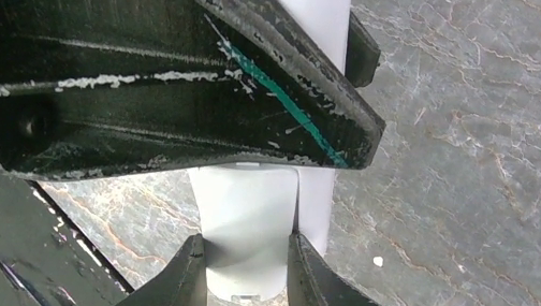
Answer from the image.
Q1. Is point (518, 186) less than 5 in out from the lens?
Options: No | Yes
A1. No

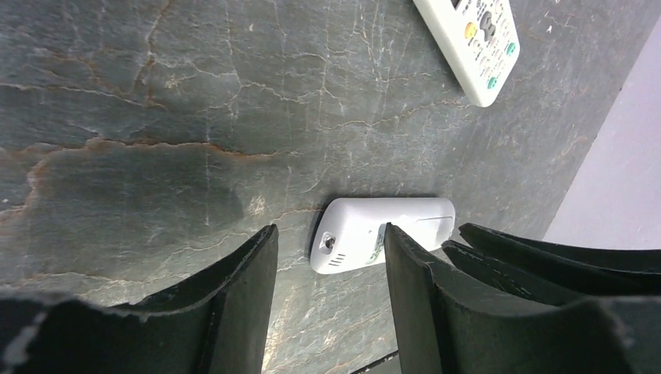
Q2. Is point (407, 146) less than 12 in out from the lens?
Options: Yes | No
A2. Yes

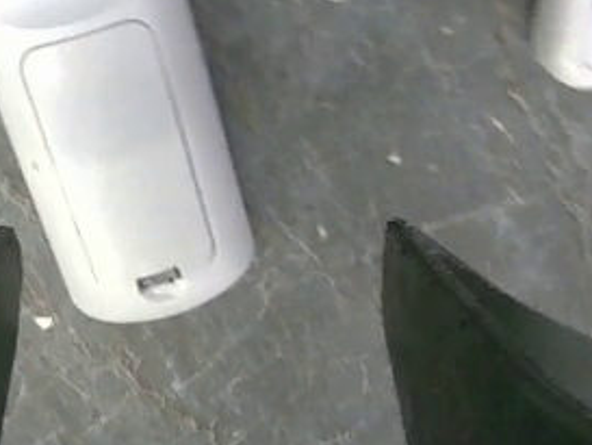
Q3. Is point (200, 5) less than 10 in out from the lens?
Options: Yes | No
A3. Yes

